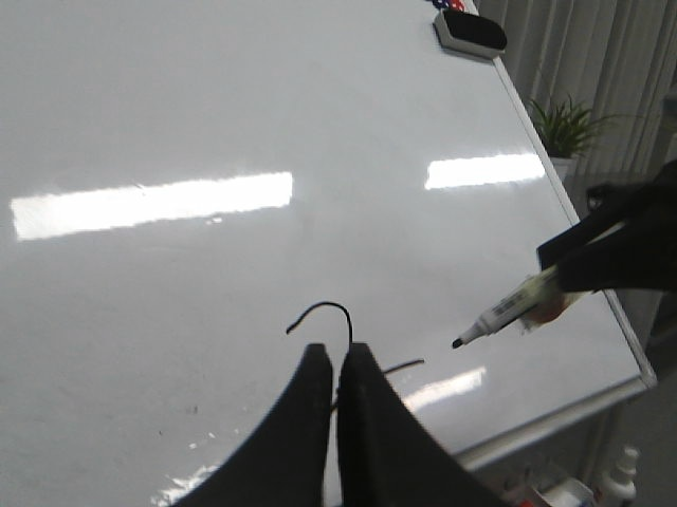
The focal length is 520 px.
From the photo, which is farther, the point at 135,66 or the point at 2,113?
the point at 135,66

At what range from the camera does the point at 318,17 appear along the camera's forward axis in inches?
23.93

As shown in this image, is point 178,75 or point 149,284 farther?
point 178,75

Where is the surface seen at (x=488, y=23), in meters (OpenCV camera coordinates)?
(0.222, -0.311, 0.781)

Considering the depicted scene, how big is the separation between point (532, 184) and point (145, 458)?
0.55 meters

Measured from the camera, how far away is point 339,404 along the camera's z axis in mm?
110

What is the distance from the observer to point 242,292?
16.41 inches

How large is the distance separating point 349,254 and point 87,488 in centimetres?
26.8

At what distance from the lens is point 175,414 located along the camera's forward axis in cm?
35.8

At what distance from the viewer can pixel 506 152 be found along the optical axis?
68.5 centimetres

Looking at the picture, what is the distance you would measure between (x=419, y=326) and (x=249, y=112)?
259mm

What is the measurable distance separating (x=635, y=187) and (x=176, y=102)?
1.187 ft

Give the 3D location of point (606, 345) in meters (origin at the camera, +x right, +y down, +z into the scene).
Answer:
(0.315, 0.134, 0.619)

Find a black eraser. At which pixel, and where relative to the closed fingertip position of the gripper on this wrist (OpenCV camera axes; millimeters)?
[471, 32], offset (188, -318, 630)

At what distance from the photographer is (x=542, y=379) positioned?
544 mm

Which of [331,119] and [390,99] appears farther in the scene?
[390,99]

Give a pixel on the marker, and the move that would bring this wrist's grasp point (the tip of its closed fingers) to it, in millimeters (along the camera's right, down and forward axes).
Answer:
(507, 313), offset (98, 14, 187)

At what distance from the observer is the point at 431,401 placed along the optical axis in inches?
18.24

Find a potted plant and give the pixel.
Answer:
(566, 127)

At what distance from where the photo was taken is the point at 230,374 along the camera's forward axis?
1.267 ft
